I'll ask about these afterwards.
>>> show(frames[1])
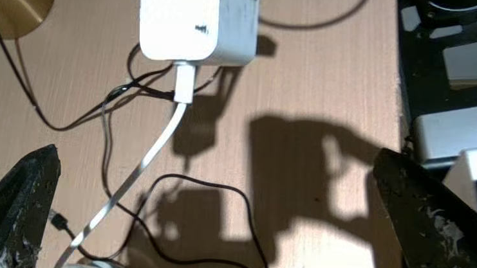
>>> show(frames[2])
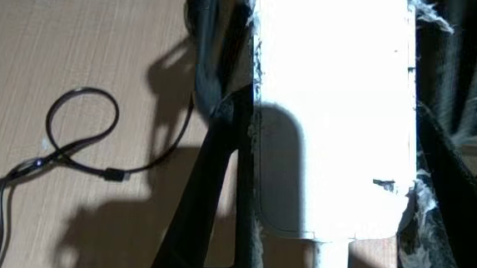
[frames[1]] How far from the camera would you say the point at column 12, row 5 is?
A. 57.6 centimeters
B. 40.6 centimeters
A. 57.6 centimeters
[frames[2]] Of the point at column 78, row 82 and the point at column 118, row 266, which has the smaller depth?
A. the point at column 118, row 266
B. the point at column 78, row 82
A. the point at column 118, row 266
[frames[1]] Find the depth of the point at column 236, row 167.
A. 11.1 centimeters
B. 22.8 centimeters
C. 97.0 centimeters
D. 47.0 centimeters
D. 47.0 centimeters
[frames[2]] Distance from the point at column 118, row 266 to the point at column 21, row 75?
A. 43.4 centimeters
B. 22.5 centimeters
B. 22.5 centimeters
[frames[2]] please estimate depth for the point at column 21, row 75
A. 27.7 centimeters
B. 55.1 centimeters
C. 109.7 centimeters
B. 55.1 centimeters
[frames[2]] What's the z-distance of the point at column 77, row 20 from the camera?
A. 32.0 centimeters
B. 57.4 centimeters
B. 57.4 centimeters
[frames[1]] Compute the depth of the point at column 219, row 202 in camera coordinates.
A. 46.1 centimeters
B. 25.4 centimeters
A. 46.1 centimeters
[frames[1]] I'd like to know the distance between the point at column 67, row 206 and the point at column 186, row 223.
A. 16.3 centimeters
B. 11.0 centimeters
A. 16.3 centimeters
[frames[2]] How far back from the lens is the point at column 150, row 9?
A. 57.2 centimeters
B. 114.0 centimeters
A. 57.2 centimeters
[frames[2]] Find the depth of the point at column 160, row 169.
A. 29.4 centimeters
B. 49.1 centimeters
B. 49.1 centimeters
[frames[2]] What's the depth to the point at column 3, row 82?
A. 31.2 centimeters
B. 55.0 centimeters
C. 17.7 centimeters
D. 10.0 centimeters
B. 55.0 centimeters
